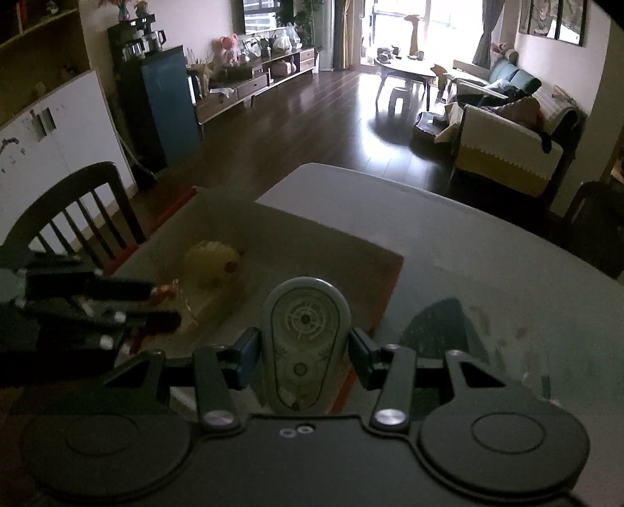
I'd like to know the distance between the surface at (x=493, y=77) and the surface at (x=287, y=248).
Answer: My estimate is 4.18 m.
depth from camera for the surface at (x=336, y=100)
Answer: Maybe 2.82 m.
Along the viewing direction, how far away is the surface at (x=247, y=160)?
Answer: 1.99 m, roughly.
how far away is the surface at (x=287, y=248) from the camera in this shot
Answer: Depth: 0.35 m.
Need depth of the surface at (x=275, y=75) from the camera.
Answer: 2.88 m.
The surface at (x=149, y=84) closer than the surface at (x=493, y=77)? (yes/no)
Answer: Yes.
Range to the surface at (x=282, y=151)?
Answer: Close to 2.07 m.
